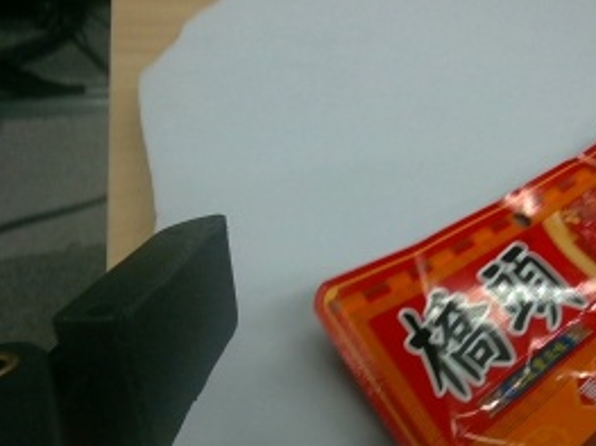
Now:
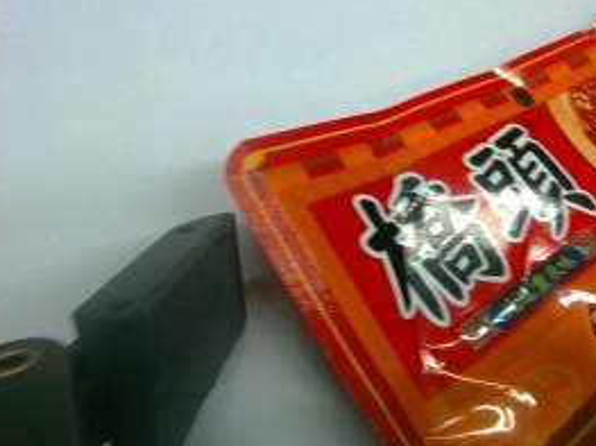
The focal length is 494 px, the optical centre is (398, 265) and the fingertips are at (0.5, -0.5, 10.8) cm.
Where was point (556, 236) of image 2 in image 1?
[551, 327]
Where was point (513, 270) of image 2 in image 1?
[518, 356]
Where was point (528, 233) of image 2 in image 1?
[529, 327]
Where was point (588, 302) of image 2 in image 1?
[577, 377]
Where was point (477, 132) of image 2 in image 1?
[487, 252]
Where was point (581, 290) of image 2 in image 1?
[571, 369]
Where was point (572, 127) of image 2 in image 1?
[563, 239]
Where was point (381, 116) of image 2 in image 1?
[416, 249]
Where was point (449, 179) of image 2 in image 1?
[467, 291]
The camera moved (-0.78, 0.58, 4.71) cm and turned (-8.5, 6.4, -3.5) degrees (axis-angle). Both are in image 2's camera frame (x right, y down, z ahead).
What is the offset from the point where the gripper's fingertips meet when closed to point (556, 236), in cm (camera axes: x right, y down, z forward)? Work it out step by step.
In image 1: (551, 327)
Lens distortion: small
Corrected for the turn = (551, 327) rotated by (8.5, -6.4, 3.5) degrees = (490, 260)
Disparity in x = 490 - 556 = -66 px
Pixels from centre = 490 - 398 = 92 px
Depth = (focal length * move right - pixels from centre * move ahead) / disparity = (494 * (-0.78) - 92 * 4.71) / (-66) = (-385.32 - 433.32) / (-66) = -818.64 / (-66) = 12.4 cm
Right of the camera = (x - centre x) * depth / focal length = (556 - 398) * 12.4 / 494 = 4.0 cm
Down from the camera = (y - centre y) * depth / focal length = (236 - 265) * 12.4 / 494 = -0.7 cm
From the fingertips = (right, down, depth) - fingertips = (4.0, -0.7, 12.4) - (0.5, -0.5, 10.8) = (3.5, -0.2, 1.6) cm
Is that point where the fingertips would close? no
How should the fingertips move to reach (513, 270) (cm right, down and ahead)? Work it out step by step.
In image 1: (518, 356)
Lens distortion: small
Corrected for the turn = (518, 356) rotated by (8.5, -6.4, 3.5) degrees = (456, 286)
Disparity in x = 456 - 513 = -57 px
Pixels from centre = 456 - 398 = 58 px
Depth = (focal length * move right - pixels from centre * move ahead) / disparity = (494 * (-0.78) - 58 * 4.71) / (-57) = (-385.32 - 273.18) / (-57) = -658.5 / (-57) = 11.6 cm
Right of the camera = (x - centre x) * depth / focal length = (513 - 398) * 11.6 / 494 = 2.7 cm
Down from the camera = (y - centre y) * depth / focal length = (270 - 265) * 11.6 / 494 = 0.1 cm
From the fingertips = (right, down, depth) - fingertips = (2.7, 0.1, 11.6) - (0.5, -0.5, 10.8) = (2.2, 0.6, 0.8) cm
Is that point where the fingertips would close? maybe
